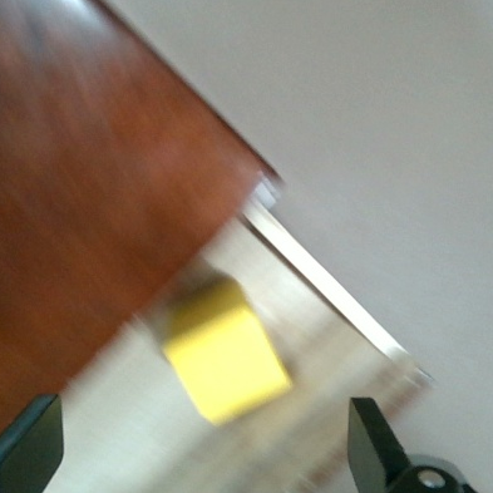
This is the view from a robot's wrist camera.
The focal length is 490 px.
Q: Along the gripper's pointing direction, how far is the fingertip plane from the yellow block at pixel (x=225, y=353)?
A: Something like 87mm.
